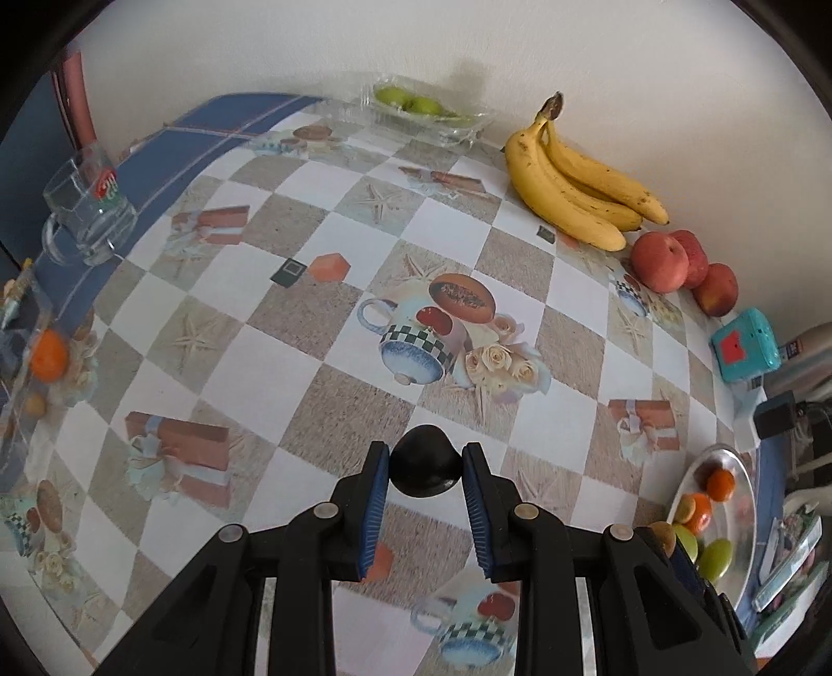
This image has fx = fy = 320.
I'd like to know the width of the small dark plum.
0.027 metres.
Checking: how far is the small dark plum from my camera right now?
0.111 metres.
